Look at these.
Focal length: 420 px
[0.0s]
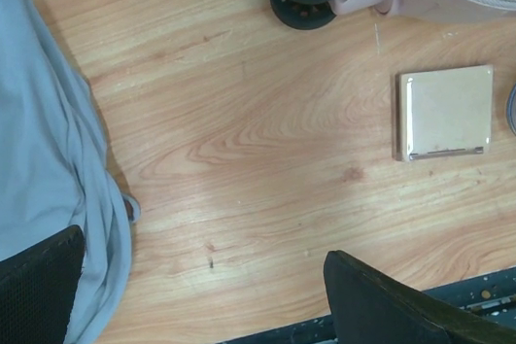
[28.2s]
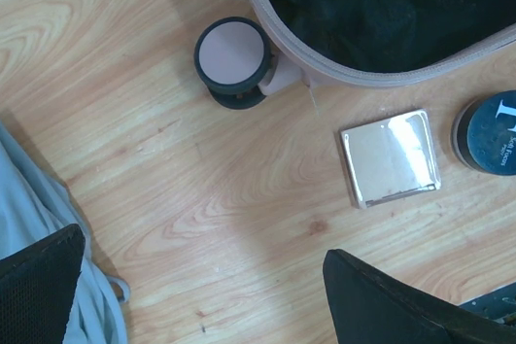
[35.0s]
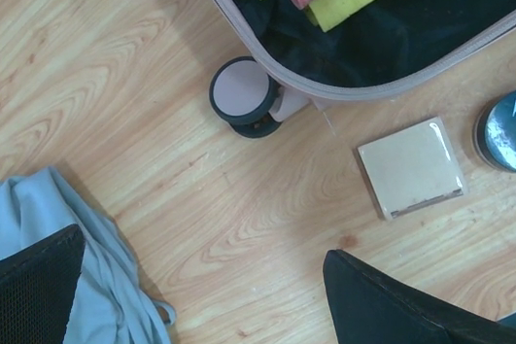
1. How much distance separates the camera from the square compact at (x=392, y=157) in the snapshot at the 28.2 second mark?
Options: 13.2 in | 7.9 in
13.2 in
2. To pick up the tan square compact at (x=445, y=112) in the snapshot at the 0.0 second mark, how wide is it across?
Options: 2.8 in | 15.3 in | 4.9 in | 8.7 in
2.8 in
